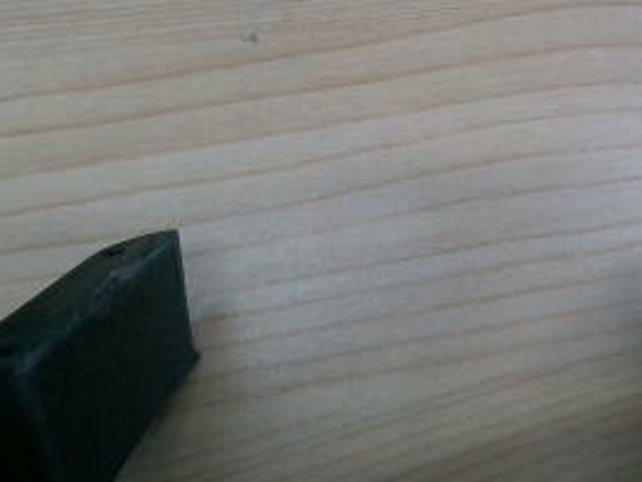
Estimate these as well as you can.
Query: Camera distance of the point at x=279, y=106 (centimetres)? Reply in plain English.
Result: The depth is 12.3 centimeters.
Query: how far away is the point at x=207, y=249 from the camera in this shot
Measure in centimetres. Reply in plain English.
Result: Maybe 11.1 centimeters.
Query: What depth would a depth sensor at the camera report for the point at x=225, y=193 (centimetres)? Reply in plain English.
Result: About 11.5 centimeters from the camera.
Query: Give me the direct distance from the point at x=225, y=193 to the point at x=279, y=106. Measure in centimetres. Reply in plain English.
Result: ~2.4 centimeters
Query: Would you say the point at x=225, y=234 is behind the point at x=463, y=473, depth-wise, from the camera's view?
Result: Yes.
Query: What is the depth value of the point at x=45, y=183 (centimetres)? Reply in plain English.
Result: The depth is 12.1 centimeters.
Query: Distance from the point at x=507, y=30 to the point at x=45, y=183 (centimetres)? Reply in plain English.
Result: Roughly 11.1 centimeters.
Query: Checking: how far is the point at x=507, y=30 from my camera right now (centimetres)? Reply in plain English.
Result: The point at x=507, y=30 sits about 12.6 centimeters away.
